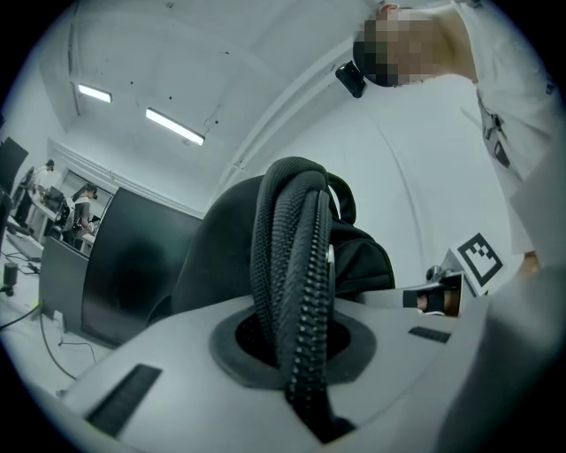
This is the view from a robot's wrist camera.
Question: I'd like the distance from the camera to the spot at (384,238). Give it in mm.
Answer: about 463mm

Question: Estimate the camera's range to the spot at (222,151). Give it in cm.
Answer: about 230cm

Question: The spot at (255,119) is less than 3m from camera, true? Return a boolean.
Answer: true

